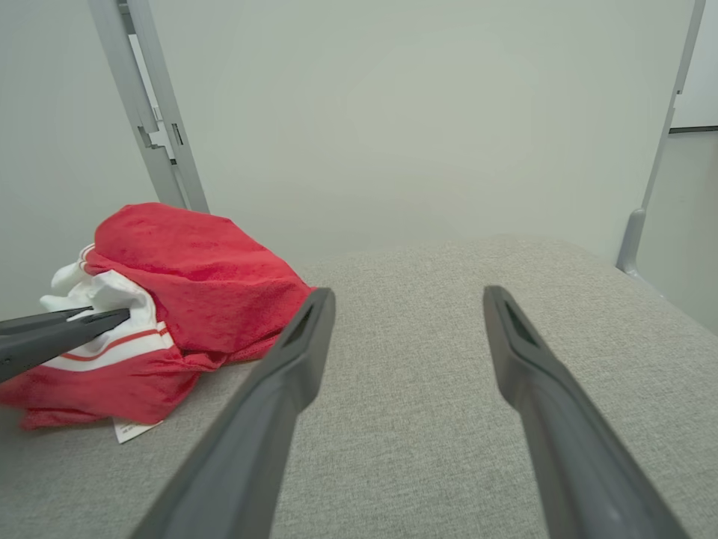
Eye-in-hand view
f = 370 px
camera depth of the metal post at (148, 112) - 64cm
Distance (the metal post at (148, 112), the garment at (193, 277)) - 51cm
est. distance the spot at (557, 302) to the spot at (535, 126) - 51cm
estimated 3D distance, the spot at (25, 391) to the spot at (550, 155) - 84cm
